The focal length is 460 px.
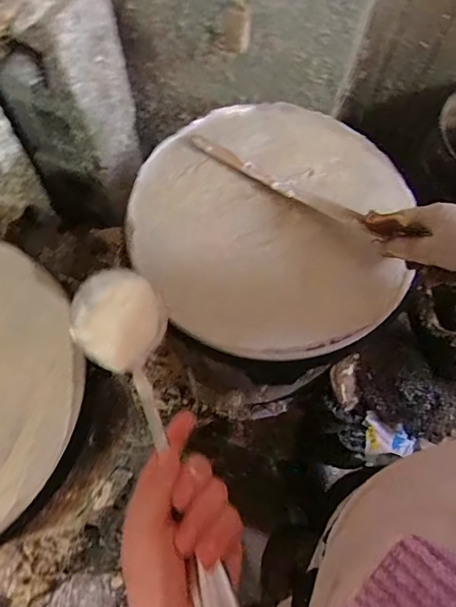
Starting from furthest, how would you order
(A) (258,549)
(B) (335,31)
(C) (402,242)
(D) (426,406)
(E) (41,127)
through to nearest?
(A) (258,549) → (E) (41,127) → (B) (335,31) → (D) (426,406) → (C) (402,242)

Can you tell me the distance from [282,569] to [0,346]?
934 millimetres

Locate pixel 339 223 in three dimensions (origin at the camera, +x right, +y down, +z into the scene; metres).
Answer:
(0.139, -0.099, 0.571)

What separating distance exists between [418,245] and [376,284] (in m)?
0.076

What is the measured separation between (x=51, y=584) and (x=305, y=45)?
3.837 feet

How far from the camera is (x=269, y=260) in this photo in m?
0.578

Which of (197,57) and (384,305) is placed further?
(197,57)

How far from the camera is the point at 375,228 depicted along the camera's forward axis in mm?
549

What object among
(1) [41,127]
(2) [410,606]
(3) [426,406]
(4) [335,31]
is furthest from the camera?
(1) [41,127]

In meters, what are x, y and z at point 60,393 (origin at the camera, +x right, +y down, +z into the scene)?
(-0.186, 0.100, 0.511)

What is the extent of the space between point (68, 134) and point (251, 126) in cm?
57.5

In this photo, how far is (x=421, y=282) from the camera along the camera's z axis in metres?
0.656

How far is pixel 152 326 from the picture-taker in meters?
0.461

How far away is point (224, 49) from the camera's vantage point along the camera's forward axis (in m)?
1.008

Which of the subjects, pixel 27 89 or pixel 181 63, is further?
pixel 181 63

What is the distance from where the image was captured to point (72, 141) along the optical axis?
106.0cm

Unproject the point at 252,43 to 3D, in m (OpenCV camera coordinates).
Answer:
(0.050, -0.543, 0.957)

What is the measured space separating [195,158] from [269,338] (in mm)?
277

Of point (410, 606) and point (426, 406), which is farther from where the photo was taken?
point (426, 406)

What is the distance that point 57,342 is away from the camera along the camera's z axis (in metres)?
0.530

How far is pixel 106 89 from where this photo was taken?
100.5cm

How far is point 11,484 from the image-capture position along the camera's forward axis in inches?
18.70

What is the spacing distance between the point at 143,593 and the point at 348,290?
1.294ft
